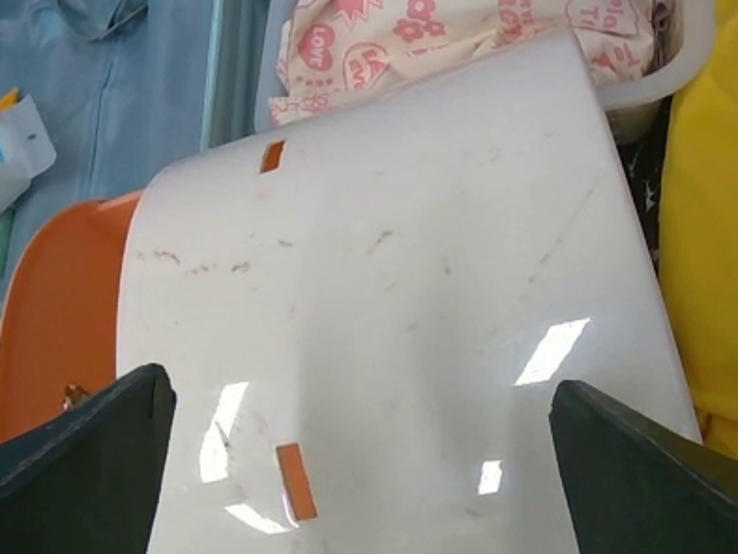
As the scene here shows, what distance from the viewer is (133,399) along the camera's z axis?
0.13 metres

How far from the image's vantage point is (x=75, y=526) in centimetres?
10.1

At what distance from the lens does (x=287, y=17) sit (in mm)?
487

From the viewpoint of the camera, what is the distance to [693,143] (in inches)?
14.01

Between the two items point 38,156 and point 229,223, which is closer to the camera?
point 229,223

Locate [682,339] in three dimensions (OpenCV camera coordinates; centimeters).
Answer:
(14.6, 2.9, 34.1)

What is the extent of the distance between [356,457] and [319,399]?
1.9cm

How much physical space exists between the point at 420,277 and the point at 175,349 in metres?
0.08

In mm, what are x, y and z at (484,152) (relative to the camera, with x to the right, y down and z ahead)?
(33, -36, 215)

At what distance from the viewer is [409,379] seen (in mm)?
198

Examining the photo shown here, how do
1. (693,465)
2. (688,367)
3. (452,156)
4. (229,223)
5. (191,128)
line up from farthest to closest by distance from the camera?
(191,128)
(688,367)
(229,223)
(452,156)
(693,465)

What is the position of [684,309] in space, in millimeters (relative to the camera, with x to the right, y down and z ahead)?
(147, 15, 341)

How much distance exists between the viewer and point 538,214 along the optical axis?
7.78 inches

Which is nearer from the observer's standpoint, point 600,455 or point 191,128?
point 600,455

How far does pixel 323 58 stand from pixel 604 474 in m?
0.38

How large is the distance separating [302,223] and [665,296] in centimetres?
21.0

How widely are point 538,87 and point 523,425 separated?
102mm

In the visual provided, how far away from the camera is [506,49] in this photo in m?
0.25

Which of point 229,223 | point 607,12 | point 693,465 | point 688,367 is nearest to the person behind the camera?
point 693,465

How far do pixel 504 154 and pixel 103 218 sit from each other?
0.20m

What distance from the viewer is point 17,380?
0.27 m

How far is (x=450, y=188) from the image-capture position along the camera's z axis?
0.698 ft

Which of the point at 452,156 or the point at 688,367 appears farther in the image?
the point at 688,367
